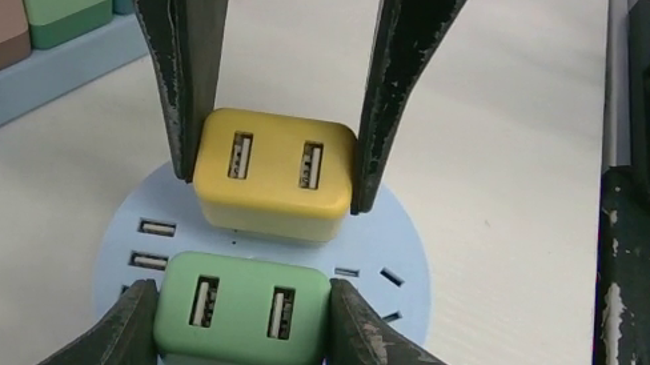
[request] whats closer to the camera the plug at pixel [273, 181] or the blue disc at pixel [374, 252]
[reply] Should be the plug.
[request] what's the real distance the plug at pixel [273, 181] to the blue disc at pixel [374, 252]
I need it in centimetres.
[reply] They're about 6.5 centimetres apart.
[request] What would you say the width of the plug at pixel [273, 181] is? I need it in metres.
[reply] Around 0.038 metres across.
